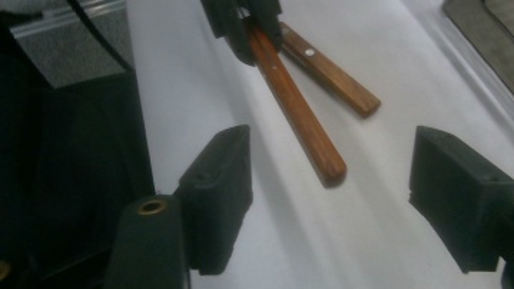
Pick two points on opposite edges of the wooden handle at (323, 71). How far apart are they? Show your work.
Real span: about 1.6 cm
Opposite edges: (318, 79), (332, 61)
Apparent span = sqrt((332 - 318)^2 + (79 - 61)^2) = 23 px
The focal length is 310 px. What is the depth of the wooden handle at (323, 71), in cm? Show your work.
Distance = focal length * real span / apparent span = 310 * 1.6 / 23 = 21.6 cm
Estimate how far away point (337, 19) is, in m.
0.251
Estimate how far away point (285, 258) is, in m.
0.168
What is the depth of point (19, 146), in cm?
21.0
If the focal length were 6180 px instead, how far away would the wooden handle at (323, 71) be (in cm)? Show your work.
Distance = focal length * real span / apparent span = 6180 * 1.6 / 23 = 429.9 cm
